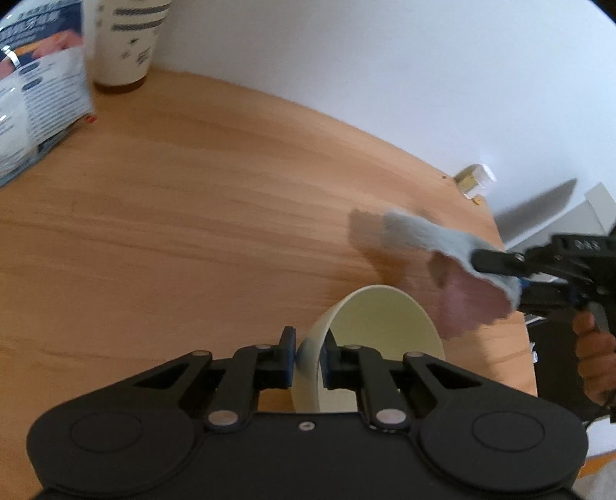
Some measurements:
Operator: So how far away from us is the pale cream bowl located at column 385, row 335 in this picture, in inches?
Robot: 7.0 in or so.
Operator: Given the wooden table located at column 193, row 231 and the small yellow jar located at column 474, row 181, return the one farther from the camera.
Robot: I'd go with the small yellow jar.
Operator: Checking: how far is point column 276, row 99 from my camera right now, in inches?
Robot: I'd say 12.9 in.
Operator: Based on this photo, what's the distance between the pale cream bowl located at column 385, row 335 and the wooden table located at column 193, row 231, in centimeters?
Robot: approx 15.4 cm
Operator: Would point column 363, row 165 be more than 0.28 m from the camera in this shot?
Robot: Yes
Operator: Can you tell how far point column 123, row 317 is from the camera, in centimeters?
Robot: Roughly 14.9 cm from the viewpoint.
